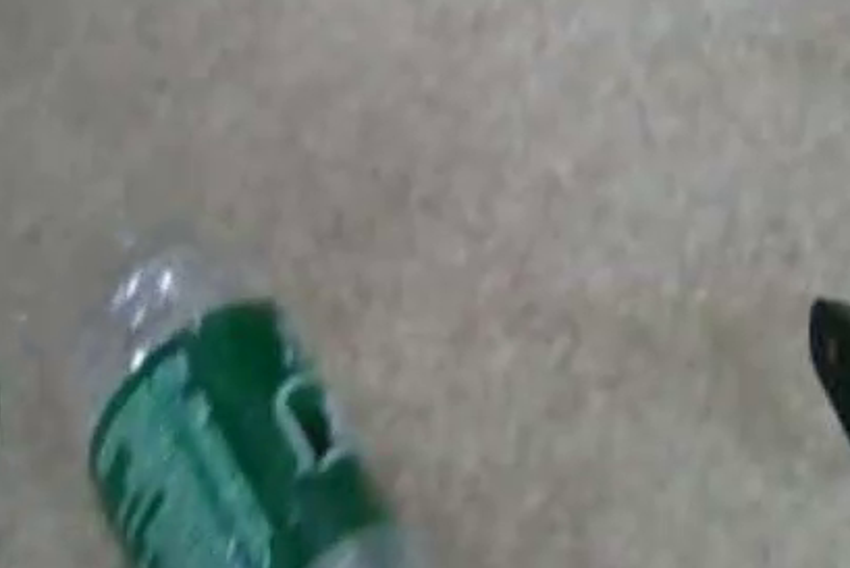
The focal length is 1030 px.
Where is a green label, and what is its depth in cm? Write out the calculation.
Position in the image: (225, 467)
Endpoints: (123, 546), (346, 435)
Size in the image = sqrt((346 - 123)^2 + (546 - 435)^2) = 249 px
Physical size: about 5.3 cm
Distance = focal length * physical size / size in the image = 1030 * 5.3 / 249 = 21.9 cm
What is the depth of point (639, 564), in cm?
28.2
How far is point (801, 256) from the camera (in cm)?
34.0
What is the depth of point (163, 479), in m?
0.23
